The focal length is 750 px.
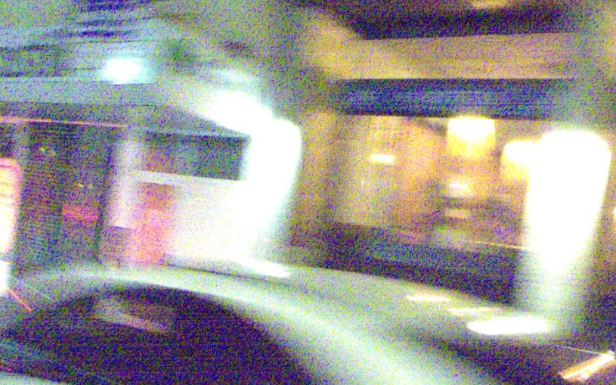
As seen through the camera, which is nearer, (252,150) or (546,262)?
(546,262)

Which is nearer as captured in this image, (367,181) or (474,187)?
(367,181)

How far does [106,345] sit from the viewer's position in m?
2.88

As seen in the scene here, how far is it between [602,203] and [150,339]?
5.87 m

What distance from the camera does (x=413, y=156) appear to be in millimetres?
11734

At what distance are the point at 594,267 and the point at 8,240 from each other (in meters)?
9.94

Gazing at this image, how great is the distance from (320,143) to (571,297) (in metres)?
4.07

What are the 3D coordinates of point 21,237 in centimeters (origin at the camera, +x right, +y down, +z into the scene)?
(-478, 78, 1338)

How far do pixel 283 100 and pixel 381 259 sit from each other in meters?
2.25

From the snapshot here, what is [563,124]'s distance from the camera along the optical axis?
7.09m

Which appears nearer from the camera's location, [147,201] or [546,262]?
[546,262]

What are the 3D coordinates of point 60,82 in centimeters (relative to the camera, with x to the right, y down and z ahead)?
(-295, -124, 978)

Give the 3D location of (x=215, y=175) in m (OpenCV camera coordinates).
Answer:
(-1.20, -0.20, 10.30)

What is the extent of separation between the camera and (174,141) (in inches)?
429

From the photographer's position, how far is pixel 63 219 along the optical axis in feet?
46.2

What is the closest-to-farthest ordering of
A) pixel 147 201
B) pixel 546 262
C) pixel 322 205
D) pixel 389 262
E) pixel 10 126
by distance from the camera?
pixel 546 262, pixel 389 262, pixel 322 205, pixel 147 201, pixel 10 126

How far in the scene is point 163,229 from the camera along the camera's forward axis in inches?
433

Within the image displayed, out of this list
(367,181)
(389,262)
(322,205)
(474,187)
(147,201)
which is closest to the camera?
(389,262)

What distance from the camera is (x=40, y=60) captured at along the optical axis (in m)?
10.1

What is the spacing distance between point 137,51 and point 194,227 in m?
4.73

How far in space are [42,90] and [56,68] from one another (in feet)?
1.57

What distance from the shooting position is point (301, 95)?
373 inches

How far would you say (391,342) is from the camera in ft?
6.82
